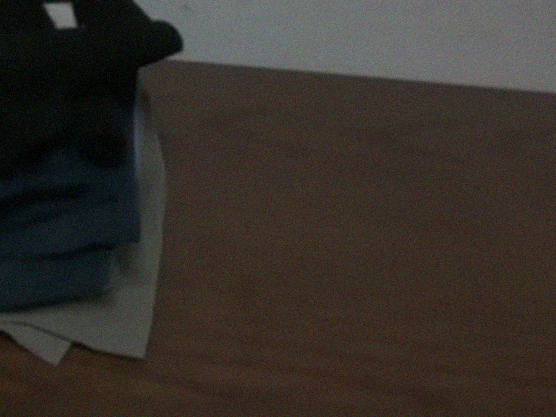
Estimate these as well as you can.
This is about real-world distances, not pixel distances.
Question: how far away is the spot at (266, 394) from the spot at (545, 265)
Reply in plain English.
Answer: Straight line: 19.8 cm.

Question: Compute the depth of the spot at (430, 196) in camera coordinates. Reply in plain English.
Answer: The spot at (430, 196) sits about 49.0 cm away.

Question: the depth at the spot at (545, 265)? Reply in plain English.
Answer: I'd say 44.6 cm.

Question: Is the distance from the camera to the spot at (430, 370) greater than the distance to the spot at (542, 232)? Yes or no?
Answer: No

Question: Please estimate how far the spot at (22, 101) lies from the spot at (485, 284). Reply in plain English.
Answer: Around 25.5 cm.

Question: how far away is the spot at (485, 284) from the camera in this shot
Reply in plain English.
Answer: Somewhere near 42.2 cm.

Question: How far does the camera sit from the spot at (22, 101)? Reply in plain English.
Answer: 32.0 cm, roughly.

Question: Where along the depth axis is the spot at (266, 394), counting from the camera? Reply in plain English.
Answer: Depth: 33.1 cm.

